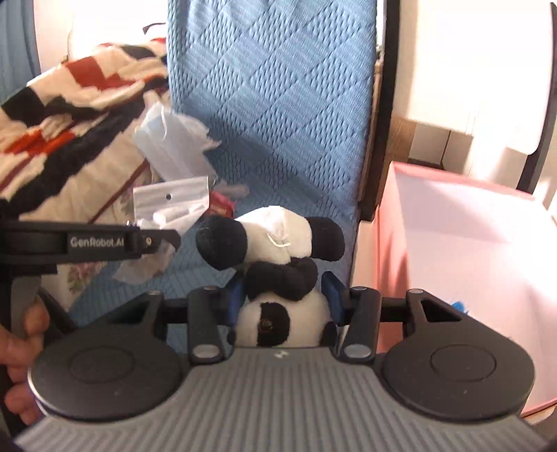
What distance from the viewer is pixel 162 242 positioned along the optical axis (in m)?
0.175

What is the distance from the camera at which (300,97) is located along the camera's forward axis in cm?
36.4

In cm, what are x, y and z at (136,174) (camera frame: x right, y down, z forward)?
(-24.8, -7.1, 38.6)

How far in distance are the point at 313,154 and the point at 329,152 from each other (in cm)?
2.8

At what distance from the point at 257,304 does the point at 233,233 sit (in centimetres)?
3.7

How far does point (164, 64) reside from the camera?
552 mm

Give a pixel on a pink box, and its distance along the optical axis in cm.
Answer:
[470, 243], 37.0 cm

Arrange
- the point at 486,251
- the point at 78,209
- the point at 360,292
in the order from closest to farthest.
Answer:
the point at 360,292
the point at 78,209
the point at 486,251

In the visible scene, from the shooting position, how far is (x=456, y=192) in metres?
0.338

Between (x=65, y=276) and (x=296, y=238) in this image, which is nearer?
(x=296, y=238)

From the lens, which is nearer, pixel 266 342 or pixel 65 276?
pixel 266 342

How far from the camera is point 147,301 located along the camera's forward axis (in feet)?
0.256

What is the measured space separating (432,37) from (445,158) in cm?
109.8

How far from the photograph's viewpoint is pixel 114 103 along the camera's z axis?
1.290 ft

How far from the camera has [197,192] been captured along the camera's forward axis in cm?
22.2

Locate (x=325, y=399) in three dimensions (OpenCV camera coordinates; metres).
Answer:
(0.009, 0.037, 0.042)

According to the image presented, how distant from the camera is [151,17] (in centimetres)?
93.6

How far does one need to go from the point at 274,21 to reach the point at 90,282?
49.3cm
